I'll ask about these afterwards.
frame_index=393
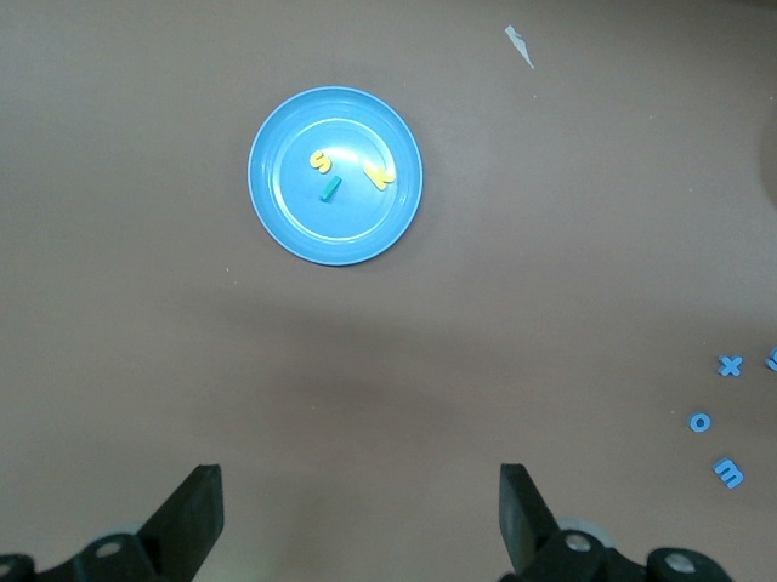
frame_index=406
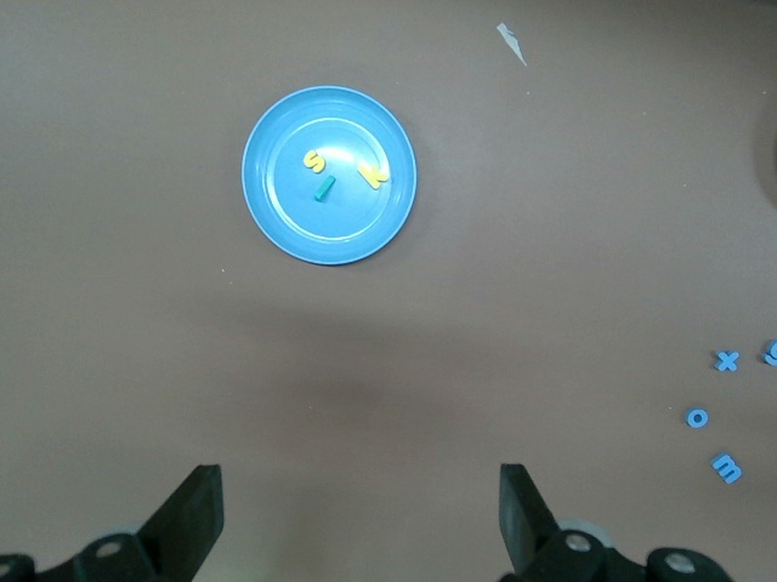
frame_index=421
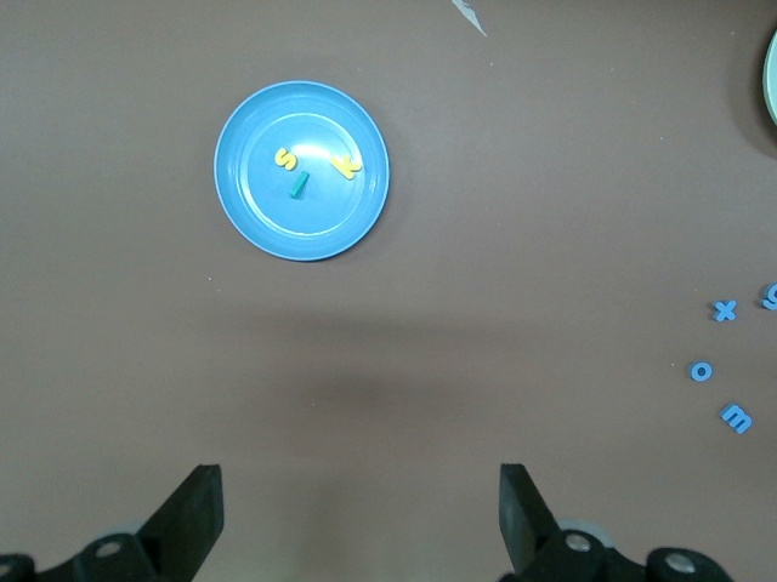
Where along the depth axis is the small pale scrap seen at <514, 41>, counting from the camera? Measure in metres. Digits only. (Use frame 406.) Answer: 0.525
